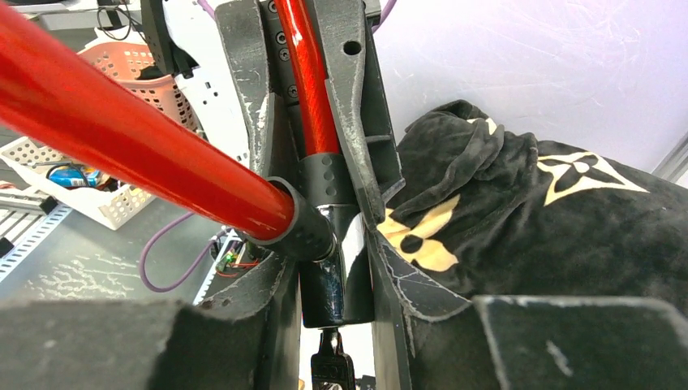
The photo places the surface at x=488, y=197 at a depth of 0.477 m.
The camera is separated from the surface at x=208, y=66 by 0.394 m.
Relative to the camera, the surface at x=560, y=176 sits at a depth of 0.473 m.
